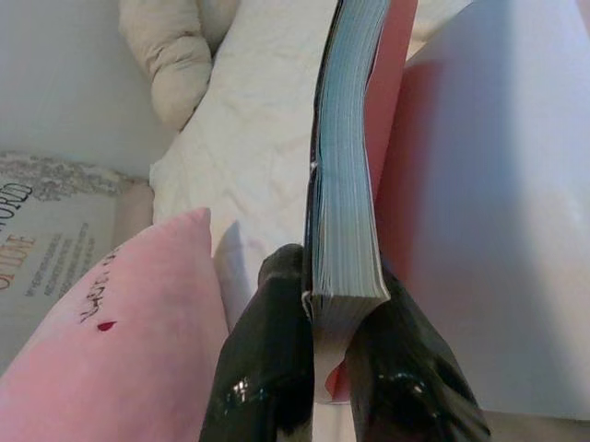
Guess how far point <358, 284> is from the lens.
Approx. 0.064 metres

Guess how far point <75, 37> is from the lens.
Approx. 0.871 metres

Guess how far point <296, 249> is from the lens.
Approx. 0.080 metres

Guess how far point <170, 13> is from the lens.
Approx. 0.864 metres

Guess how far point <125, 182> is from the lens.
Approx. 1.028 metres

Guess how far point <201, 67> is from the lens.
Approx. 0.866 metres

